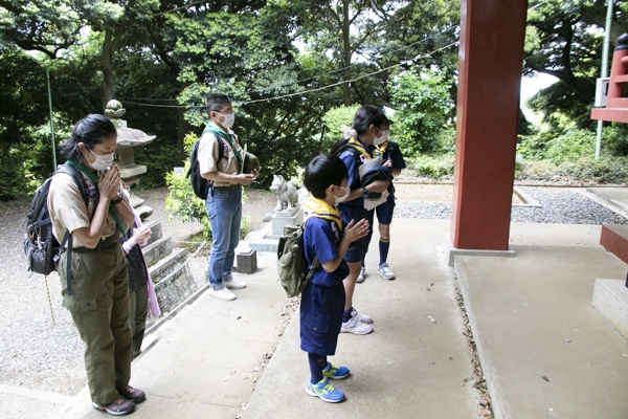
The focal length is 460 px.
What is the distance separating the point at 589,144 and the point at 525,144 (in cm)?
164

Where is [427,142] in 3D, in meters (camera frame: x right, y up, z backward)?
(3.11, 1.82, -12.53)

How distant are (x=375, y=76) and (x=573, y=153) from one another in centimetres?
630

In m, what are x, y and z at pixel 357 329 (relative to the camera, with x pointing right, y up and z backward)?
(0.28, -0.77, -2.95)

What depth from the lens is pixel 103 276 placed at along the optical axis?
2121 millimetres

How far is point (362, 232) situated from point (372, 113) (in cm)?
106

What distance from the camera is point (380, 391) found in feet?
7.77

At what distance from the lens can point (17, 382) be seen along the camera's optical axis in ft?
12.6

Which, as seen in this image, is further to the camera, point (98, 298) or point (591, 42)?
point (591, 42)

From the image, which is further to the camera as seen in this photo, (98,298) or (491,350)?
(491,350)

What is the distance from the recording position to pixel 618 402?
6.80 feet

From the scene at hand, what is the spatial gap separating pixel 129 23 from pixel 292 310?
10950 mm

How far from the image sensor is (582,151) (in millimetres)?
12414

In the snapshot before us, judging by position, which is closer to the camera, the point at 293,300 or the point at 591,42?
the point at 293,300

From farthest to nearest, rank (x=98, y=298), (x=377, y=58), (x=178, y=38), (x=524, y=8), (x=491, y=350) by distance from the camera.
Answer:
1. (x=377, y=58)
2. (x=178, y=38)
3. (x=524, y=8)
4. (x=491, y=350)
5. (x=98, y=298)

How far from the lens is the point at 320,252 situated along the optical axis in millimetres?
2084

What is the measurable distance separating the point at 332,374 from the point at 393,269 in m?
1.72

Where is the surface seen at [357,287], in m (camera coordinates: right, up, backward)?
(0.35, -0.62, -3.66)

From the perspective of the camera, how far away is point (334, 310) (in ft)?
7.23

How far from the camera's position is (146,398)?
8.01 ft

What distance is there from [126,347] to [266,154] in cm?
1337

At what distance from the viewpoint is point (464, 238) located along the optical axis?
404cm

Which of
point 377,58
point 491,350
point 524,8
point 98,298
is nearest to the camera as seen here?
point 98,298
